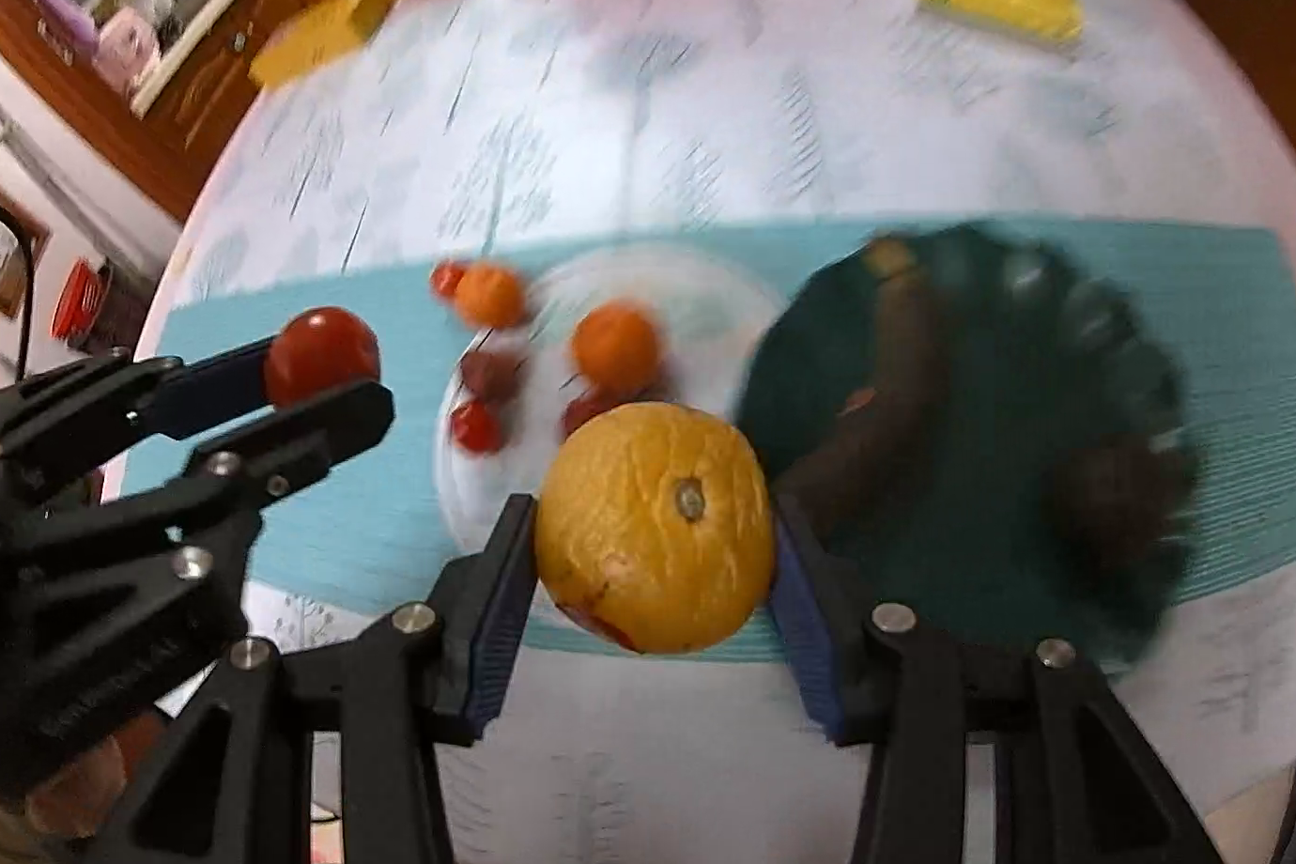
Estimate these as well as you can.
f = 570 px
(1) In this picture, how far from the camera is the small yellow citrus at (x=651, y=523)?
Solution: 93 mm.
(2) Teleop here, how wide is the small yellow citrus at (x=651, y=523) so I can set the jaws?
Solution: 44 mm.
